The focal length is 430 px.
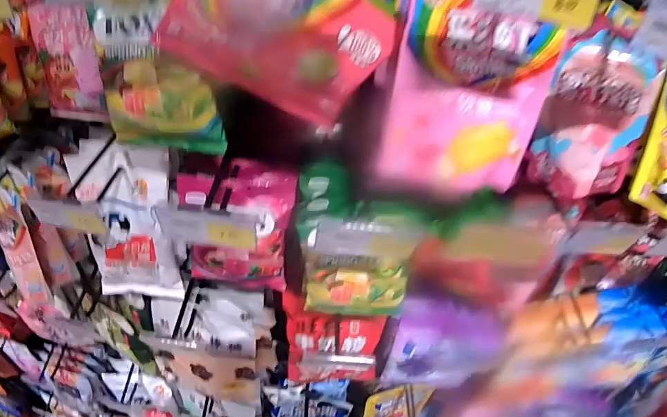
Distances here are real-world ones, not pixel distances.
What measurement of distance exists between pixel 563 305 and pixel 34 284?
2.166ft

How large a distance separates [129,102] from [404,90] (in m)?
0.220

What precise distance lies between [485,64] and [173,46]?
227 mm

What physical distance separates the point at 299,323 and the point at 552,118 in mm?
413

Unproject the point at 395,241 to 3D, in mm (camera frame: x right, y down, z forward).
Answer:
(59, 32, 404)

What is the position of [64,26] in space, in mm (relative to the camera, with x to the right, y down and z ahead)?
(-255, -170, 319)

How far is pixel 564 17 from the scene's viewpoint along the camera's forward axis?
20.8cm

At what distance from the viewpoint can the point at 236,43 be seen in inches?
10.62

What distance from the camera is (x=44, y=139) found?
0.445 m

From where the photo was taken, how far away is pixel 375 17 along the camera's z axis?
0.284 m

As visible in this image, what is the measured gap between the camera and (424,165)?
0.322m

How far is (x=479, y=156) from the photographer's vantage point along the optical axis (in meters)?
0.320

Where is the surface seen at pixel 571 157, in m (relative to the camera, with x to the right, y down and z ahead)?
(0.215, -0.044, 0.340)

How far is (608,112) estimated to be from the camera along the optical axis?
1.016 feet

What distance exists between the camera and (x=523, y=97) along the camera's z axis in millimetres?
300

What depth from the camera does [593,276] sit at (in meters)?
0.504
